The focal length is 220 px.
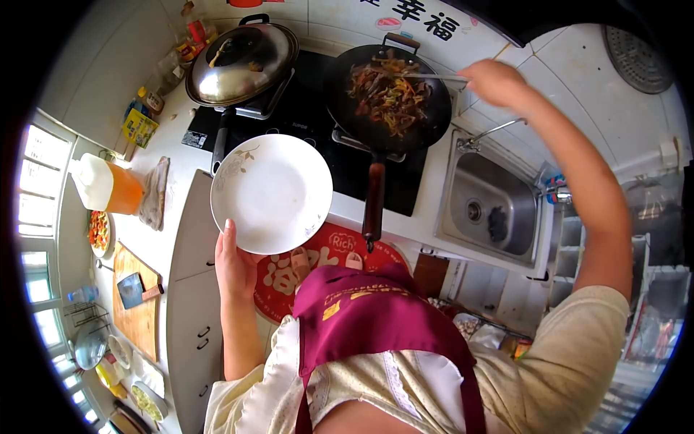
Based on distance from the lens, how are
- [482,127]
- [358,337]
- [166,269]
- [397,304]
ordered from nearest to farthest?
[358,337]
[397,304]
[166,269]
[482,127]

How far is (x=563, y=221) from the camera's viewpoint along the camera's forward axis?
650mm

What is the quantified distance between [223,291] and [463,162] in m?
0.879

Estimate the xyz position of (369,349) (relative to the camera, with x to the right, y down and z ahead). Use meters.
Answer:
(0.012, 0.164, 0.237)

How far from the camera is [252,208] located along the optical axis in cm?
34.1

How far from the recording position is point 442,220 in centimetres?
62.5

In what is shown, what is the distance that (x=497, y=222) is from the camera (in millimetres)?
818

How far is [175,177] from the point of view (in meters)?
0.510

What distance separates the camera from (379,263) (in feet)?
4.501

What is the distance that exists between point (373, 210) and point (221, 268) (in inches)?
10.76

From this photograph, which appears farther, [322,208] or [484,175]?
[484,175]

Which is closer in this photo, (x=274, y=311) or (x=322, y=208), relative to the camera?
(x=322, y=208)

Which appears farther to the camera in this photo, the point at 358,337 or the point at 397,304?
the point at 397,304

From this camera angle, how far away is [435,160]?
0.636m

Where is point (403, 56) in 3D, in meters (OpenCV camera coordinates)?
(0.120, -0.443, 0.499)

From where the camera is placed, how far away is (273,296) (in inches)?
48.87

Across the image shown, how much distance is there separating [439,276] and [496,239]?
0.672m

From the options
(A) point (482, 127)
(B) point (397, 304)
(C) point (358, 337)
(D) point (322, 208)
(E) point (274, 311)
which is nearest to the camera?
(C) point (358, 337)

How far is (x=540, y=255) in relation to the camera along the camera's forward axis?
0.666 meters

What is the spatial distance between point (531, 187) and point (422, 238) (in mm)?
566

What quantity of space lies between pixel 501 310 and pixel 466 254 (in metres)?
0.639

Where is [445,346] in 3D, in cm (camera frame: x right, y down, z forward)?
(9.7, 14.8, 20.7)

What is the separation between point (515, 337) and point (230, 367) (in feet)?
3.169
